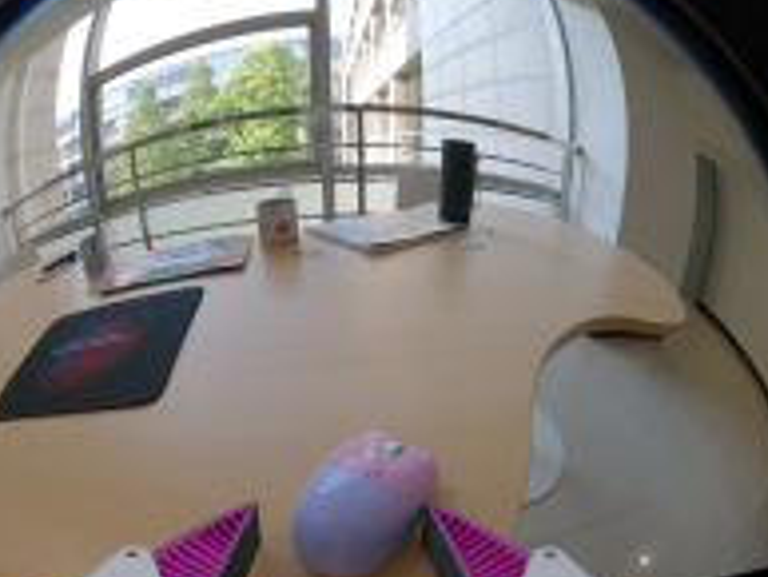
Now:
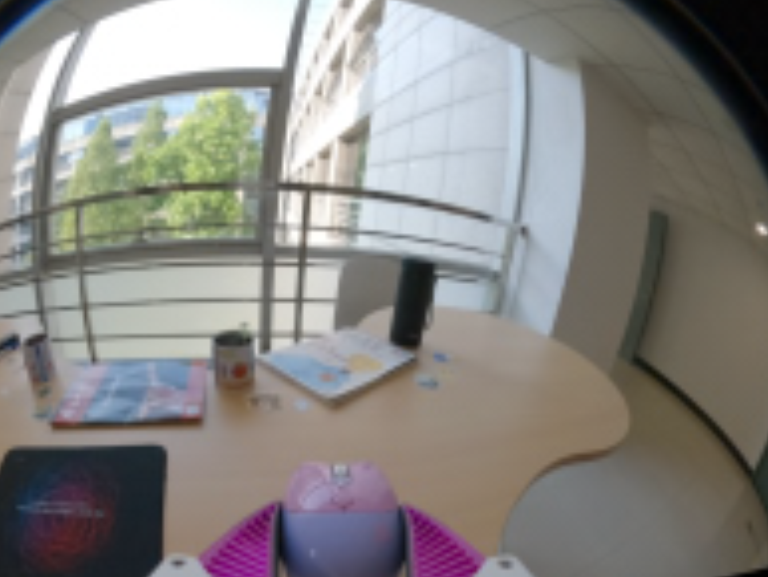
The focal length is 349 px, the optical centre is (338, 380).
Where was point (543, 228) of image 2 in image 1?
[597, 148]
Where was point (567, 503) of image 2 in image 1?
[631, 430]
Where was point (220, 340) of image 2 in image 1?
[264, 204]
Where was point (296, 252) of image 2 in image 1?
[355, 169]
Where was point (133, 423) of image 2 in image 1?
[177, 278]
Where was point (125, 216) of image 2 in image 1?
[181, 153]
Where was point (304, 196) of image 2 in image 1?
[356, 117]
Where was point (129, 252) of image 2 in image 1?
[188, 184]
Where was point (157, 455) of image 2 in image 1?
[194, 293]
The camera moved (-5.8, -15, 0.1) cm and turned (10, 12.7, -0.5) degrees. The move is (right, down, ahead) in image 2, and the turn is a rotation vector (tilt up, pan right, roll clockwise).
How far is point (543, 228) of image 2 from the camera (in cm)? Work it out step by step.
In image 1: (597, 148)
Lens distortion: too large to triangulate
Depth by eye: about 170.7 cm
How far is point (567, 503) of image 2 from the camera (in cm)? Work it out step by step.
In image 1: (631, 430)
Lens distortion: too large to triangulate
Depth by eye: about 143.7 cm
